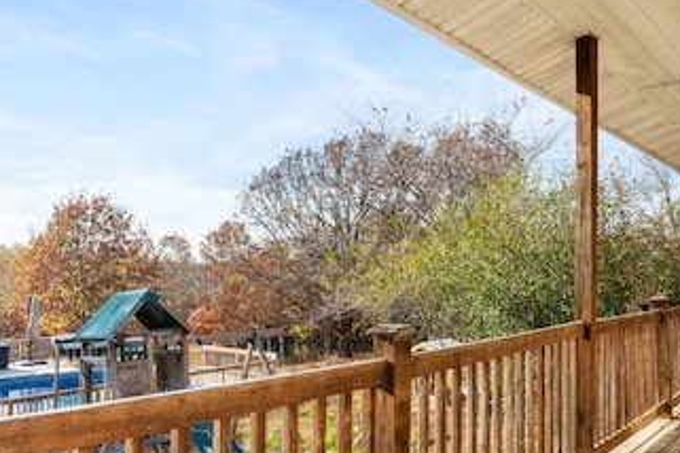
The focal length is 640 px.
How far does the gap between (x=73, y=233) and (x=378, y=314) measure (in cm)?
1341

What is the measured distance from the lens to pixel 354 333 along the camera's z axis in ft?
44.6

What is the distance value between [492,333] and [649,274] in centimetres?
225

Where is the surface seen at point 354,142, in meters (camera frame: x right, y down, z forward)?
(0.42, -2.04, 15.81)

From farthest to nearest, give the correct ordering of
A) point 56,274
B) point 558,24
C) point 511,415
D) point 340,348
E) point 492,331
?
point 56,274, point 340,348, point 492,331, point 558,24, point 511,415

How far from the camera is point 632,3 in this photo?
130 inches

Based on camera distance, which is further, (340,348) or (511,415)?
(340,348)

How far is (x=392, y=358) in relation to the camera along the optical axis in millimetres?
2166

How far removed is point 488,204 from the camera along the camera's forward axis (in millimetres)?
6885

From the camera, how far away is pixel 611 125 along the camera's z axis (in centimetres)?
582

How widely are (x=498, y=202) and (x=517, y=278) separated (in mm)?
915

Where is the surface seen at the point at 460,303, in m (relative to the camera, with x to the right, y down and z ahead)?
(1.34, 0.85, 6.93)

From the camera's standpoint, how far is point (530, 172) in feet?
22.4

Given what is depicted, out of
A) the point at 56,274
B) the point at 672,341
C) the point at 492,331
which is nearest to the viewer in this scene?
the point at 672,341

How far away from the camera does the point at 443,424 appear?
2.44 m

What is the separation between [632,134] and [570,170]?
0.91m

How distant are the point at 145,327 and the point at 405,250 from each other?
13.3 feet

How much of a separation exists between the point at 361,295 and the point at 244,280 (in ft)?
22.5

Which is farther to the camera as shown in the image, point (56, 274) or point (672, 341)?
point (56, 274)

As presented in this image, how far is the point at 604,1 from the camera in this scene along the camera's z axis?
3.30 m

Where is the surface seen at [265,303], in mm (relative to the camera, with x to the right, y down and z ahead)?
(-1814, 1969, 16421)

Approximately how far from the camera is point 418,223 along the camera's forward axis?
1368 centimetres

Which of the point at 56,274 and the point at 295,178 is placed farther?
the point at 56,274
